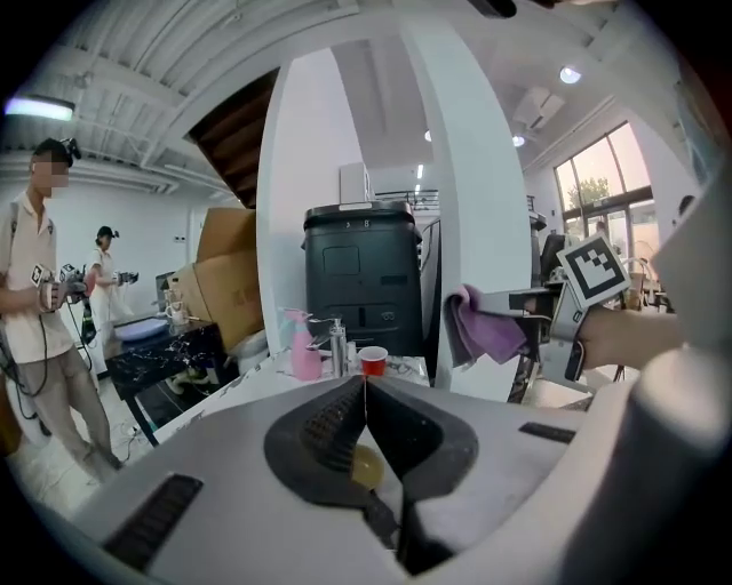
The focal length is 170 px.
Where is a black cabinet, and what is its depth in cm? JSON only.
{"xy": [360, 274], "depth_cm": 72.0}
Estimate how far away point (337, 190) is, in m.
1.614
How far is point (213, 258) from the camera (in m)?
0.664
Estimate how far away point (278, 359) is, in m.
0.491
